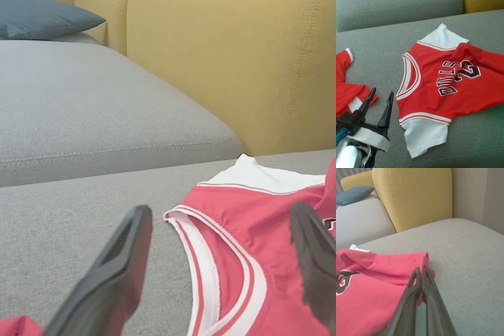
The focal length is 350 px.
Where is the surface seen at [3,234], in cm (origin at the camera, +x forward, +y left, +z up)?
(32.5, 14.2, -5.8)

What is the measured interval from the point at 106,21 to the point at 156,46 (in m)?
0.631

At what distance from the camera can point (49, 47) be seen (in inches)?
52.42

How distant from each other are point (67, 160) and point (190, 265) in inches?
14.54

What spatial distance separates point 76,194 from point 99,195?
26 millimetres

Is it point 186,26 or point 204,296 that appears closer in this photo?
point 204,296

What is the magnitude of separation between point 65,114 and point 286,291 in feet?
1.785

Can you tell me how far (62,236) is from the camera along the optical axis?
0.322 metres

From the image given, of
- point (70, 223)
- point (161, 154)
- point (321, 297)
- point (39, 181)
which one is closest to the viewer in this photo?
point (321, 297)

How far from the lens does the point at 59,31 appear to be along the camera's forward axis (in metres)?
1.618

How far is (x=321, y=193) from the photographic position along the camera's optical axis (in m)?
0.359

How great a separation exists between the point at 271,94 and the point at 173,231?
0.468 metres

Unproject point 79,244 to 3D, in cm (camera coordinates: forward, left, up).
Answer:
(30.9, 7.4, -6.6)

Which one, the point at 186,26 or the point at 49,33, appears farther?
the point at 49,33

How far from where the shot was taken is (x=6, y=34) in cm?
148.3

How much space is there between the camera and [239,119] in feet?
2.628

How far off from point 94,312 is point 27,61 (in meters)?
1.111

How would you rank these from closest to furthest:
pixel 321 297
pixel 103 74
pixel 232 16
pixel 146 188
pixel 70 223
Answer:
1. pixel 321 297
2. pixel 70 223
3. pixel 146 188
4. pixel 232 16
5. pixel 103 74

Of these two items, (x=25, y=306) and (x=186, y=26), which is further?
(x=186, y=26)

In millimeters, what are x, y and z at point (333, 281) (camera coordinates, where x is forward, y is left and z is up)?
(71, -36, -25)

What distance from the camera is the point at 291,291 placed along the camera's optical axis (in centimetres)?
24.9

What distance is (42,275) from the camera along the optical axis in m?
0.275

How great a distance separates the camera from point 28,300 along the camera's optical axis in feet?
0.830
